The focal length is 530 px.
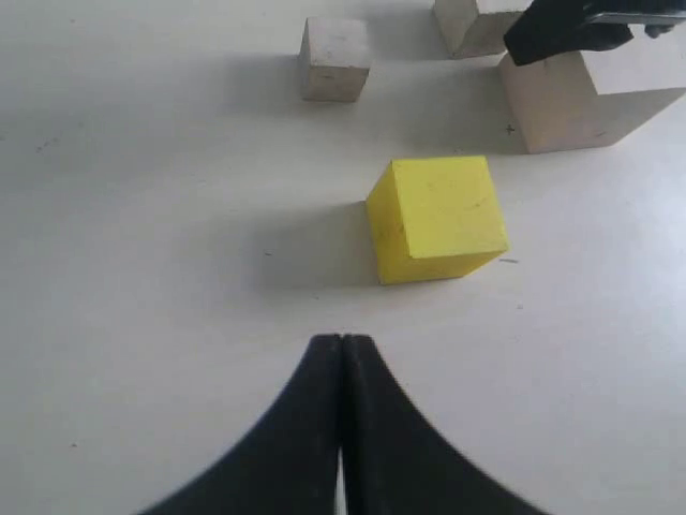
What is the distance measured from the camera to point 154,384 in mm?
290

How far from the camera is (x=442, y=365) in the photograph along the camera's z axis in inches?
12.85

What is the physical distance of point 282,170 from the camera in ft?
1.150

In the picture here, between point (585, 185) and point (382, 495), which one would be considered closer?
point (382, 495)

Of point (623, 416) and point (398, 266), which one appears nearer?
point (398, 266)

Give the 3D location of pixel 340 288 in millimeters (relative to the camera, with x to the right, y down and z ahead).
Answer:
(-1, 34, 331)

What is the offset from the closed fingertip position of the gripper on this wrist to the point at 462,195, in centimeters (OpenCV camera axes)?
(6.7, -5.3, 18.0)

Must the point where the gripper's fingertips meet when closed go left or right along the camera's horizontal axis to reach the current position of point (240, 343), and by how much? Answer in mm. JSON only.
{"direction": "left", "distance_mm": 60}

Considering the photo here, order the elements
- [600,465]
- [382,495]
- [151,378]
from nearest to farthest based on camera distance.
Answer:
[382,495], [151,378], [600,465]

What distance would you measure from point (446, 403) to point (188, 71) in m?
0.274

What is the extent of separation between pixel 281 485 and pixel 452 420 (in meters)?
0.275

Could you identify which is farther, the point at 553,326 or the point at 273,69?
the point at 273,69

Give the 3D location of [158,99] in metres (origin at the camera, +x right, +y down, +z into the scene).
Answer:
(-0.121, -0.089, 0.350)

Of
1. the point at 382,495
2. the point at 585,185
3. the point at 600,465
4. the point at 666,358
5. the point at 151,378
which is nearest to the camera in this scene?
the point at 382,495

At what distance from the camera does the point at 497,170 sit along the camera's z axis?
38.5 cm

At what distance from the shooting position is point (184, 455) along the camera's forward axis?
0.923 feet

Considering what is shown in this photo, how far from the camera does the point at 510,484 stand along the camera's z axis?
1.017 feet

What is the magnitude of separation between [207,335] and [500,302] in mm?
188

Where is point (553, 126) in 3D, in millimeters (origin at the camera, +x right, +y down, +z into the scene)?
(143, -72, 358)

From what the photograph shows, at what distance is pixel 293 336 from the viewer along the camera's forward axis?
1.031 ft

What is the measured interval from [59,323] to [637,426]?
1.158 feet

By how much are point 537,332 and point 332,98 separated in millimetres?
210

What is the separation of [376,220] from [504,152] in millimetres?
124

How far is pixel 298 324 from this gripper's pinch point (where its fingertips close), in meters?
0.201

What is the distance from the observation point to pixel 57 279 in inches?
11.77

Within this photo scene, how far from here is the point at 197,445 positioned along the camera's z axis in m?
0.284

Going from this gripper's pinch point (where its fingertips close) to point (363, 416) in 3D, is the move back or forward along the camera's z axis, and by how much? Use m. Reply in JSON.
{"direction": "back", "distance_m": 0.037}
